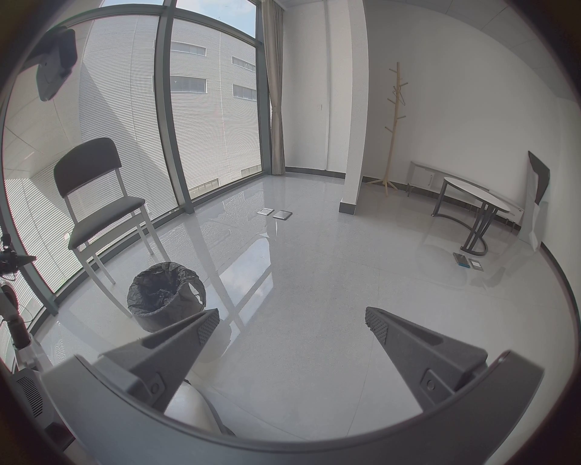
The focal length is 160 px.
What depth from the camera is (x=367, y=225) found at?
114.2cm

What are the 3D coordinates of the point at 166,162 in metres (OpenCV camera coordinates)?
(-1.155, -0.662, 1.144)

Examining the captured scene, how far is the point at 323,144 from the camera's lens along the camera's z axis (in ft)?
7.151

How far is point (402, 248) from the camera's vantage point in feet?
2.973

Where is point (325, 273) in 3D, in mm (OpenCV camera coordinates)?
(180, 204, 767)

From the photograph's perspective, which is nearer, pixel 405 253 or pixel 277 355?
pixel 277 355

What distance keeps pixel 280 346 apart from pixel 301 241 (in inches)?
24.91

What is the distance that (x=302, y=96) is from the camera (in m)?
1.876

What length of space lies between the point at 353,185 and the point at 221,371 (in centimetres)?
137.3

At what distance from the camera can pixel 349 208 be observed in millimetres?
1270

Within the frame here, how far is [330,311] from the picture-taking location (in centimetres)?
59.8

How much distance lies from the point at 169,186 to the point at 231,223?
79.9cm

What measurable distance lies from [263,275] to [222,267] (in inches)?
9.50

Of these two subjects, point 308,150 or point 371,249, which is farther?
point 308,150

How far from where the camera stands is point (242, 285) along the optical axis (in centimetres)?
71.6

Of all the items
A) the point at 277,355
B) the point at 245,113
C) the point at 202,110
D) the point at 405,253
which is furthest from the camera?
the point at 245,113

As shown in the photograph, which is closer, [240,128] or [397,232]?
[397,232]

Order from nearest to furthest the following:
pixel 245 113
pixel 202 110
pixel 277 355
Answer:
1. pixel 277 355
2. pixel 202 110
3. pixel 245 113

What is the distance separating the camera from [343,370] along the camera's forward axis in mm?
403

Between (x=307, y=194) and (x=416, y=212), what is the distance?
47.01 inches

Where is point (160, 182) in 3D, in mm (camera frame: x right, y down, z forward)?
(-1208, -473, 1152)

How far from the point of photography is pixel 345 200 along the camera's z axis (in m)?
1.264

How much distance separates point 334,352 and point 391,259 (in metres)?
0.641
